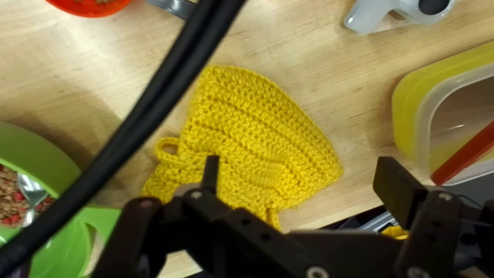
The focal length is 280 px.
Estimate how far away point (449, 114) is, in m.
0.33
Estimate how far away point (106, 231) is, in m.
0.24
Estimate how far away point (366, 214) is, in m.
0.66
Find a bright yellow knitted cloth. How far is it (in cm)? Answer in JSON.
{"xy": [249, 126], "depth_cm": 25.8}
